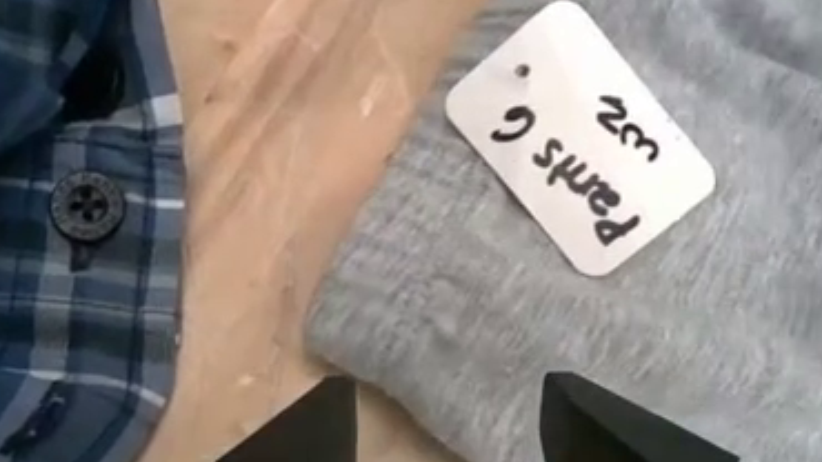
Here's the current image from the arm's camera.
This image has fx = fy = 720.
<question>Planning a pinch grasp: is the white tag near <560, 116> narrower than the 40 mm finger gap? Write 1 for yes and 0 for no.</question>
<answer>0</answer>
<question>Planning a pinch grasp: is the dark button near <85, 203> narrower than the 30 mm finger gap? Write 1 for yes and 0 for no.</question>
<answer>1</answer>
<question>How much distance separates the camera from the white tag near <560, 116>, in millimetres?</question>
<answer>About 157 mm.</answer>
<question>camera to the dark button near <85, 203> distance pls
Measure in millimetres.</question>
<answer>About 135 mm.</answer>
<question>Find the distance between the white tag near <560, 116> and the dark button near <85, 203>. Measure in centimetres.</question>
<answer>About 10.0 cm.</answer>
